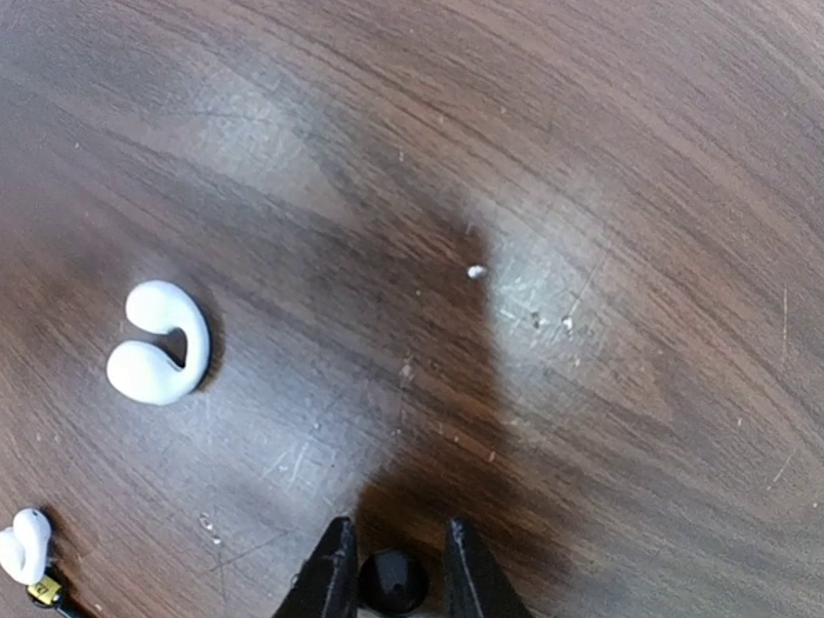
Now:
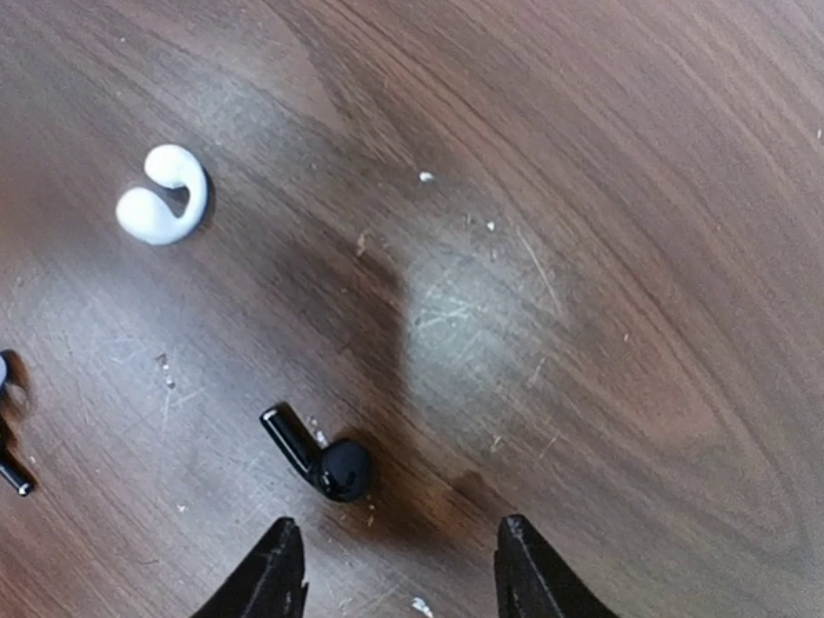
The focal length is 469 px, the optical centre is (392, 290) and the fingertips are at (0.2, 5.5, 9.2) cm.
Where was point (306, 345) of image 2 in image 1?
[360, 497]
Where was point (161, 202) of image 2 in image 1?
[158, 352]
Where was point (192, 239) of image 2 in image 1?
[202, 387]
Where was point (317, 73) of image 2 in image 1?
[309, 151]
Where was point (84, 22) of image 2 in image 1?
[34, 130]
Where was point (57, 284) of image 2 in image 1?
[77, 441]
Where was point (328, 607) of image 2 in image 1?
out of view
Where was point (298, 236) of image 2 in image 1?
[326, 372]
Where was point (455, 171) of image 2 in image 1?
[513, 257]
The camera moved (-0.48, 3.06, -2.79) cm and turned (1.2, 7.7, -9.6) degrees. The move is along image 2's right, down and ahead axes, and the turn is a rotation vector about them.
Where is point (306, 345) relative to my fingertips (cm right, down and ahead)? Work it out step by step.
Same point in image 1: (360, 497)
Lens distortion: small
Corrected for the turn = (360, 497) rotated by (-1.2, -7.7, 9.6) degrees = (259, 500)
Shift in y = 500 − 345 = 155 px
Pixels from centre = 500 − 290 = 210 px
Depth = (focal length × move down − pixels from centre × move ahead) / shift = (469 × 3.06 − 210 × (-2.79)) / 155 = (1435.14 − (-585.9)) / 155 = 2021.04 / 155 = 13.0 cm
Right of the camera = (x − centre x) × depth / focal length = (306 − 392) × 13.0 / 469 = -2.4 cm
Down from the camera = (y − centre y) × depth / focal length = (345 − 290) × 13.0 / 469 = 1.5 cm
From the fingertips = (right, down, depth) − fingertips = (-2.4, 1.5, 13.0) − (0.2, 5.5, 9.2) = (-2.6, -4.0, 3.8) cm
Between the fingers? no
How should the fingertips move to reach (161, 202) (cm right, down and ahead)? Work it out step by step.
Same point in image 1: (158, 352)
Lens distortion: too large to triangulate
Depth ≈ 11.6 cm
Right of the camera ≈ -6.3 cm
Down from the camera ≈ -2.4 cm
From the fingertips = (right, down, depth) − fingertips = (-6.3, -2.4, 11.6) − (0.2, 5.5, 9.2) = (-6.5, -7.9, 2.4) cm
Between the fingers? no
